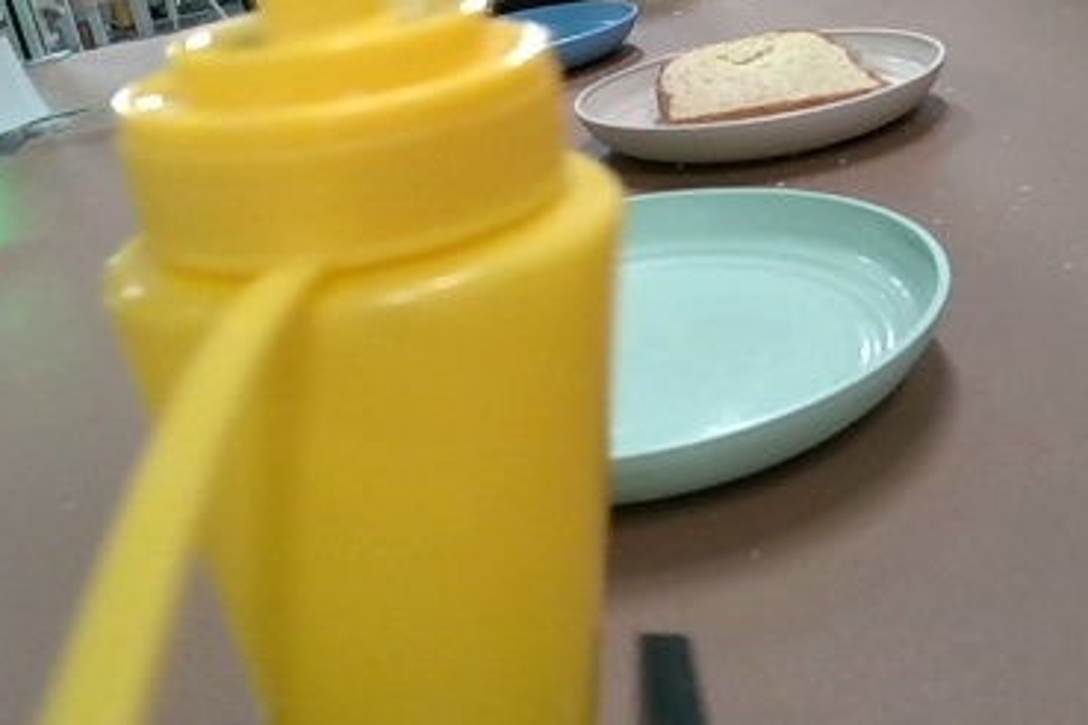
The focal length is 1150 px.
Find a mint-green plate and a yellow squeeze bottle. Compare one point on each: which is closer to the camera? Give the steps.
Mint-green plate: pixel (773, 307), depth ~ 38.0 cm
Yellow squeeze bottle: pixel (355, 137), depth ~ 7.7 cm
Comparison: 7.7 < 38.0
Answer: yellow squeeze bottle
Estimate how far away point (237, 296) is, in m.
0.080
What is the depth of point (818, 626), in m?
0.241
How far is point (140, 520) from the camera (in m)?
0.073
